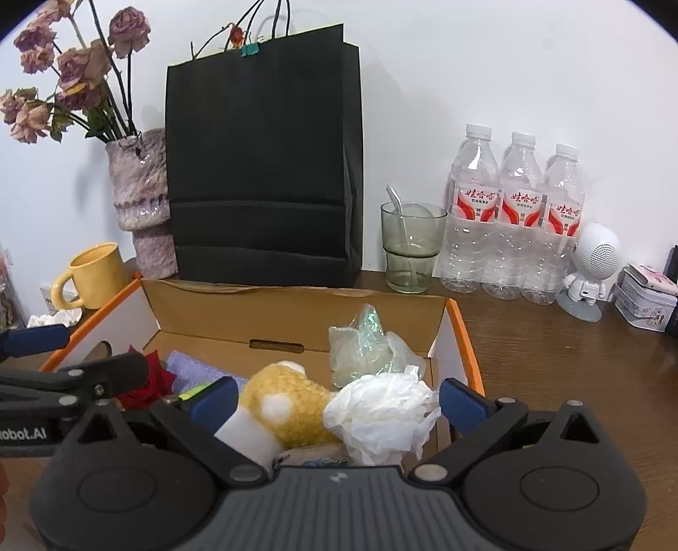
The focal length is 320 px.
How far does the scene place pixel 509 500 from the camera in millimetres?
43

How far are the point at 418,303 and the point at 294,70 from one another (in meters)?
0.271

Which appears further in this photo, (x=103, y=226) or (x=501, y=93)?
(x=103, y=226)

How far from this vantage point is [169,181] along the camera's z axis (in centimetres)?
35.7

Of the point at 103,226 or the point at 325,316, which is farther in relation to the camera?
the point at 103,226

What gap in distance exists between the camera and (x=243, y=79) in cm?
28.0

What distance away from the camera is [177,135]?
1.064ft

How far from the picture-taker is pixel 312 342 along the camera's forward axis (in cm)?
30.7

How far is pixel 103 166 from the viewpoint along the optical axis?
0.492 meters

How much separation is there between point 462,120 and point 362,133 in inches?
5.37

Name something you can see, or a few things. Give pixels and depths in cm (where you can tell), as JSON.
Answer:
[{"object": "clear plastic wrapper", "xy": [369, 343]}, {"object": "yellow plush toy", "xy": [293, 407], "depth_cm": 18.4}, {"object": "crumpled tissue", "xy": [382, 416]}, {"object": "wooden table", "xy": [551, 360], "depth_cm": 29.1}]

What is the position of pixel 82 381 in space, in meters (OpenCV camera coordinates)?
(-0.107, 0.032, 0.095)

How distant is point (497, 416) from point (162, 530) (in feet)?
0.276

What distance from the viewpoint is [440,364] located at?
25.9 cm

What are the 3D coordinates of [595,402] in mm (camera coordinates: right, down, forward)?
(260, 99, 231)

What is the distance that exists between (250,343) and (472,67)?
1.440 feet

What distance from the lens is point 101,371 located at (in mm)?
110

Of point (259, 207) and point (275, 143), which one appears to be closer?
point (275, 143)
